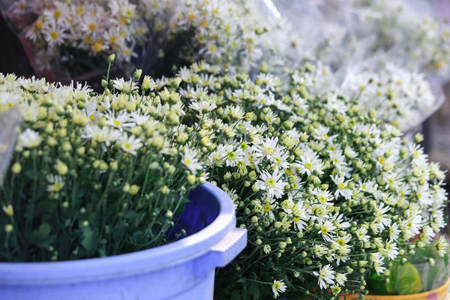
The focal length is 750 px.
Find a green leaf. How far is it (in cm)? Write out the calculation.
Pixel: (407, 280)
Edges: (400, 265), (414, 293)
Apparent span = sqrt((414 - 400)^2 + (293 - 265)^2) = 31 px
True span ≈ 5.1 cm
Distance from the camera = focal length * true span / apparent span = 750 * 5.1 / 31 = 123.4 cm
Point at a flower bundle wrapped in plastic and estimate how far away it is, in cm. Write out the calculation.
Pixel: (392, 95)
Edges: (343, 81), (437, 107)
Apparent span = sqrt((437 - 343)^2 + (107 - 81)^2) = 98 px
True span ≈ 20.3 cm
Distance from the camera = focal length * true span / apparent span = 750 * 20.3 / 98 = 155.4 cm
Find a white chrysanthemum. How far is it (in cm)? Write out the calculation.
Pixel: (271, 183)
Edges: (262, 170), (282, 195)
Apparent span = sqrt((282 - 262)^2 + (195 - 170)^2) = 32 px
True span ≈ 4.3 cm
Distance from the camera = focal length * true span / apparent span = 750 * 4.3 / 32 = 100.8 cm
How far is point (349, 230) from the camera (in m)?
1.083
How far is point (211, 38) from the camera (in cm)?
137.4
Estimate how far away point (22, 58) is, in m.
1.485
